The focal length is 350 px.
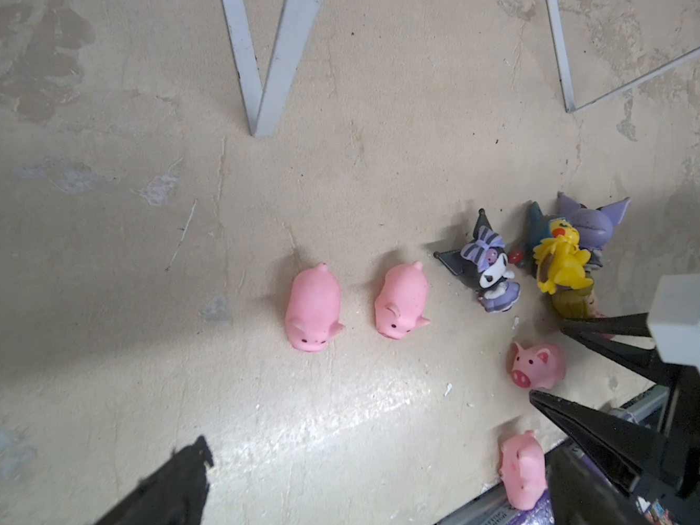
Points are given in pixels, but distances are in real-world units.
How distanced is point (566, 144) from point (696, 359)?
0.740 ft

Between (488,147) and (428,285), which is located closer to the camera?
(428,285)

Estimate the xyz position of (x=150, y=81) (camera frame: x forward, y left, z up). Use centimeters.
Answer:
(20.5, 10.8, 9.3)

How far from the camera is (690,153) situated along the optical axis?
0.382 metres

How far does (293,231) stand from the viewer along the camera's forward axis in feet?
0.739

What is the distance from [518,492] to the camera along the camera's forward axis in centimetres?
24.3

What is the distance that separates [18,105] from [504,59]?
0.324 m

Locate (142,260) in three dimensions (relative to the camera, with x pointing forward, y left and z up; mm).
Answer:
(198, 110, 1)

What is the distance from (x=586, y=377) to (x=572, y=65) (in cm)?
27.5

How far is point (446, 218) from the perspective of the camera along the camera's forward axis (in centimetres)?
26.3

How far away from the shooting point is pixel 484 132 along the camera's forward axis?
28.0 cm

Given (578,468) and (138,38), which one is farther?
(138,38)

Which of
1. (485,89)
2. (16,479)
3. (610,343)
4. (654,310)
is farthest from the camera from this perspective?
(485,89)

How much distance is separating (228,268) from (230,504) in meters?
0.126

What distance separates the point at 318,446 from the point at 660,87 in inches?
19.37

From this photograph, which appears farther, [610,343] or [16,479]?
[610,343]

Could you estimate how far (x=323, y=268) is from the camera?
206 mm

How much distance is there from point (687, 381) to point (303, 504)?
236mm

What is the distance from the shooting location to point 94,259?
191 millimetres

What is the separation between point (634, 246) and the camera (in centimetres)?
33.8

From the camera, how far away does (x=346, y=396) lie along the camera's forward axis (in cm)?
23.0

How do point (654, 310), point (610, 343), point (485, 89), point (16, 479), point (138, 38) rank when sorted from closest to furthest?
point (654, 310)
point (16, 479)
point (138, 38)
point (610, 343)
point (485, 89)

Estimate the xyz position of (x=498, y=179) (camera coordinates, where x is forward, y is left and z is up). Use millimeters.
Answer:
(282, -123, 64)
